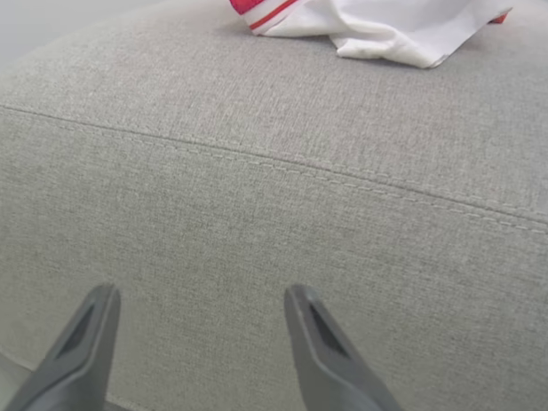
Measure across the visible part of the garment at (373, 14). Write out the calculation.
Actual size: about 16.1 cm
Endpoints: (240, 14), (502, 14)
Size in the image = 502 - 240 = 262 px
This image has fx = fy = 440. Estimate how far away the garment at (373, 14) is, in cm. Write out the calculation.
Distance from the camera = focal length * actual size / size in the image = 440 * 16.1 / 262 = 27.0 cm
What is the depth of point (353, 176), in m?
0.206
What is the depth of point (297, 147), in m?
0.216
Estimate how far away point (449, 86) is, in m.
0.236
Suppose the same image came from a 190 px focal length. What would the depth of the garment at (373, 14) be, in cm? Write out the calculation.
Distance from the camera = focal length * actual size / size in the image = 190 * 16.1 / 262 = 11.7 cm
